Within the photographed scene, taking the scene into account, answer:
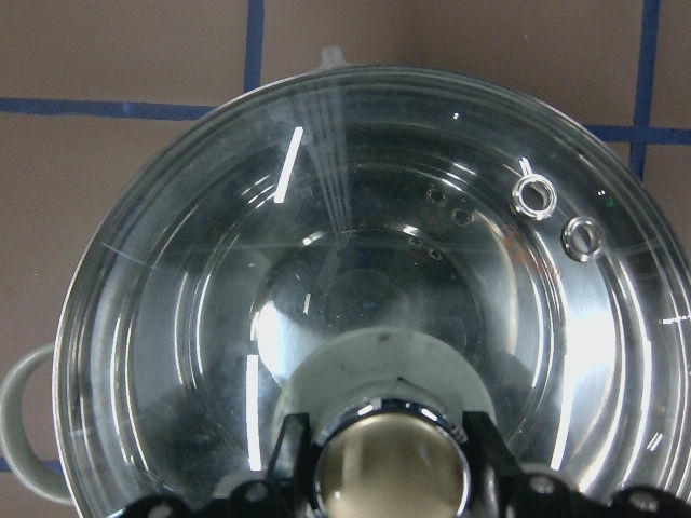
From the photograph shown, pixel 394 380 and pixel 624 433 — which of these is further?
pixel 624 433

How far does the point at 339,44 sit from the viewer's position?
12.18 inches

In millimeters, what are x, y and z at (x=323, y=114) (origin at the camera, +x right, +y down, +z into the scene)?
(-9, -54, 187)

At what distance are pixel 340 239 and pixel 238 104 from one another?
0.067m

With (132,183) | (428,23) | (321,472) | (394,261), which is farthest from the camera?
(428,23)

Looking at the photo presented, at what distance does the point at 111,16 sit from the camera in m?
0.311

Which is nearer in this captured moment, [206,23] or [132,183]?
[132,183]

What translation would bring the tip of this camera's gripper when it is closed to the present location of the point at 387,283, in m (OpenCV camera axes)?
(0.005, -0.047, 0.052)

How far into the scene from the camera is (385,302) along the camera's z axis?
0.697 feet

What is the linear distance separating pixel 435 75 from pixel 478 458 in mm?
126

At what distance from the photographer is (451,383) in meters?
0.154

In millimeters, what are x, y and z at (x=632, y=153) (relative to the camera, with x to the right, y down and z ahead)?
(176, -65, 311)

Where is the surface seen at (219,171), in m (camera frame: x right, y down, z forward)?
(-0.048, -0.033, 0.189)

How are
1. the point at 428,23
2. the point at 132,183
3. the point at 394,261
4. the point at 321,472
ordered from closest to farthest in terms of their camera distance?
the point at 321,472 < the point at 132,183 < the point at 394,261 < the point at 428,23

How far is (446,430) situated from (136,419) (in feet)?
0.425

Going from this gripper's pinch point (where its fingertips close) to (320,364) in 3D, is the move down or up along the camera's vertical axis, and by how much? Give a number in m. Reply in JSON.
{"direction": "up", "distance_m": 0.025}

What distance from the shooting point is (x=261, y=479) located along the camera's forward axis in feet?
0.382

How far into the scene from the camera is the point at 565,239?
0.195 m

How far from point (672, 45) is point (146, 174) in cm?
31.5

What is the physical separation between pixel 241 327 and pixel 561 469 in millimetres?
146

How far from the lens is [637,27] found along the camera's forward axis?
305 millimetres

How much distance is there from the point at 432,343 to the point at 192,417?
0.114m

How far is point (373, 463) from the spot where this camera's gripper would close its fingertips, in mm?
31

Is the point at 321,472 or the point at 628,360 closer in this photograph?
the point at 321,472

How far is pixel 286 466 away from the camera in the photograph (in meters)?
0.124

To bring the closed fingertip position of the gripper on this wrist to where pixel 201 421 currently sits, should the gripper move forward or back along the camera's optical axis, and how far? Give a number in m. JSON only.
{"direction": "forward", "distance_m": 0.053}

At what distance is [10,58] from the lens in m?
0.314
